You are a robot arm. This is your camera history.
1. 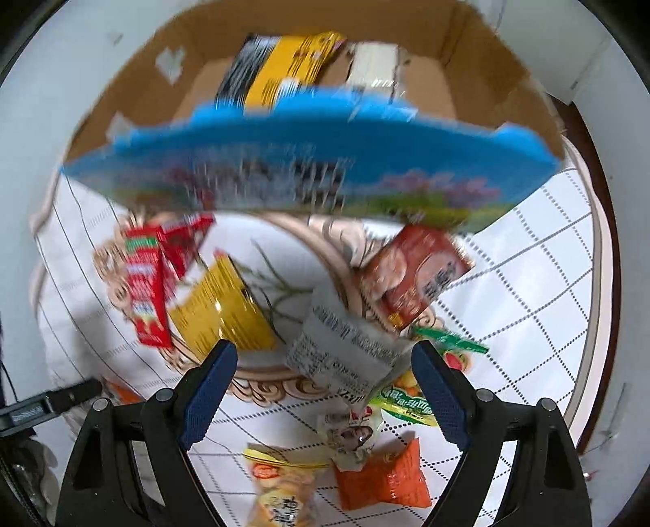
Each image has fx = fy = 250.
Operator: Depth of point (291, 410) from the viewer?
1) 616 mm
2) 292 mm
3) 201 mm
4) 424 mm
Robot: 3) 201 mm
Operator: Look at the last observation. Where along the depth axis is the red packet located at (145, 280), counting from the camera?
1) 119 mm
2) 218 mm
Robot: 2) 218 mm
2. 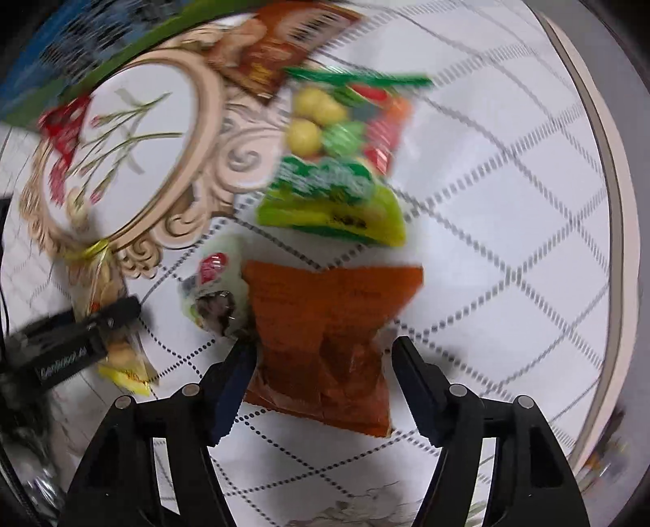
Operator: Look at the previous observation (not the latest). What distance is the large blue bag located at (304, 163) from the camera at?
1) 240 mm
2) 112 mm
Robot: 2) 112 mm
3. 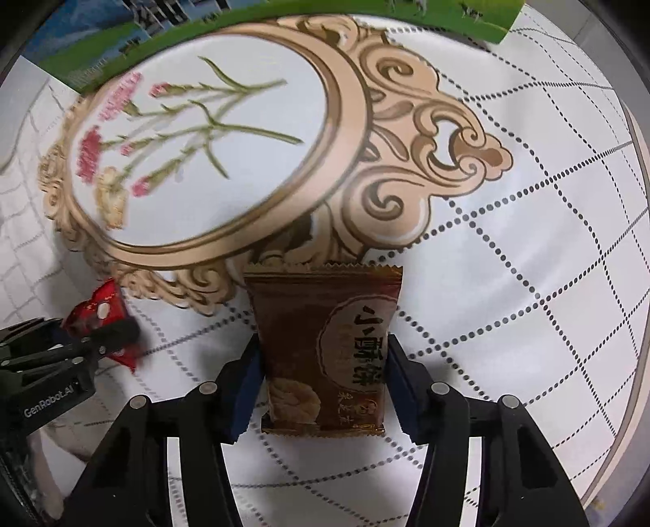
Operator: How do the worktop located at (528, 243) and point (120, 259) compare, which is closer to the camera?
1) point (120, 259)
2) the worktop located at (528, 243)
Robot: 2) the worktop located at (528, 243)
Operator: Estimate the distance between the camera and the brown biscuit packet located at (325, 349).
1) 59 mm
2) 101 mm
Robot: 2) 101 mm
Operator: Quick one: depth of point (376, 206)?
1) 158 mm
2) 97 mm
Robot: 2) 97 mm
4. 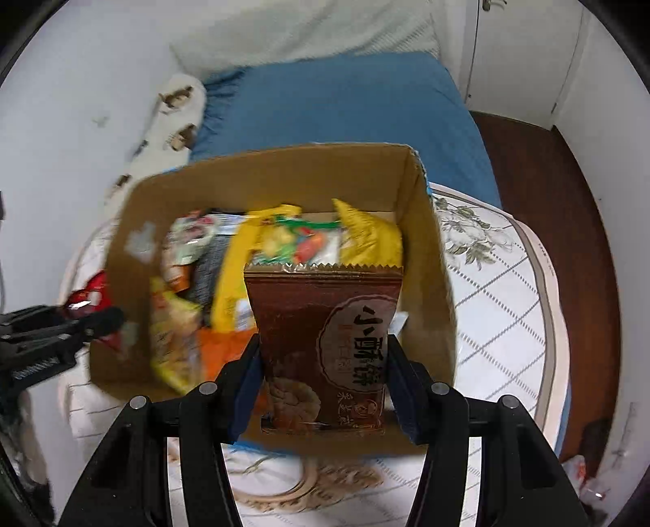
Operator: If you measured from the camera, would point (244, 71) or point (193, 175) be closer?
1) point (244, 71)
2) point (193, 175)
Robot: 2) point (193, 175)
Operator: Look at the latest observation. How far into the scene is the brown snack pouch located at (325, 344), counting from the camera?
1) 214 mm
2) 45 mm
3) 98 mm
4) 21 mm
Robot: 3) 98 mm
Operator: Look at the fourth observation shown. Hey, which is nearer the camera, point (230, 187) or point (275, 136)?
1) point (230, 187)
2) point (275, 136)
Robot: 1) point (230, 187)
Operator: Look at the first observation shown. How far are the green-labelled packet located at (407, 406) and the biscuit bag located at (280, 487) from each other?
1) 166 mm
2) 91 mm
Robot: 1) 166 mm
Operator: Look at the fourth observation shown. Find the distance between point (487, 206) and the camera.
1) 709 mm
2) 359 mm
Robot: 2) 359 mm
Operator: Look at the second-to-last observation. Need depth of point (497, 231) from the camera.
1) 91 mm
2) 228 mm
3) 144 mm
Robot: 1) 91 mm
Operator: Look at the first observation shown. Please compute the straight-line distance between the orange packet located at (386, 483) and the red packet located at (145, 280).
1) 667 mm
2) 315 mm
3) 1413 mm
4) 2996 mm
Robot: 2) 315 mm
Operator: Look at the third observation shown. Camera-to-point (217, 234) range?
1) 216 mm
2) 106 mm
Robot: 2) 106 mm
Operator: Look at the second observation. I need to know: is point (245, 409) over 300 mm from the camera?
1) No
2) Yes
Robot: 1) No
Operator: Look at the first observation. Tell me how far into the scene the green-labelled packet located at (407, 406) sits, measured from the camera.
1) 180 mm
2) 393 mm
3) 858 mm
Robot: 1) 180 mm
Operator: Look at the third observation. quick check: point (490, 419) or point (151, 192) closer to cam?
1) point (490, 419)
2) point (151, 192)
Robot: 1) point (490, 419)
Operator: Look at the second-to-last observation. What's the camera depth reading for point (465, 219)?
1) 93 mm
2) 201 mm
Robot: 1) 93 mm
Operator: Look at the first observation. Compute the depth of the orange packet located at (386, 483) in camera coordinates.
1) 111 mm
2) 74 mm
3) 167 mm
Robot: 3) 167 mm
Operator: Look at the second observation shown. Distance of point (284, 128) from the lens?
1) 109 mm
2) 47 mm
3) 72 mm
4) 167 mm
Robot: 1) 109 mm
